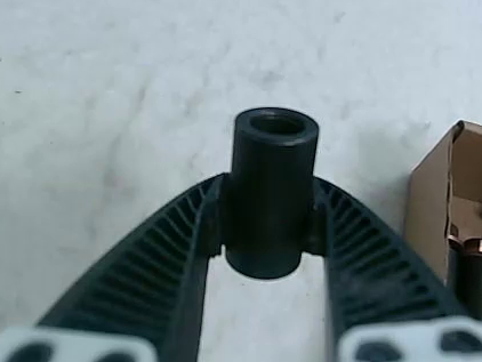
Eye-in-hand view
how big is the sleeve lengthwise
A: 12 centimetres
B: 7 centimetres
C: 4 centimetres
C
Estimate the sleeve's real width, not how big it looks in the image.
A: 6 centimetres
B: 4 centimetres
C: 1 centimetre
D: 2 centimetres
D
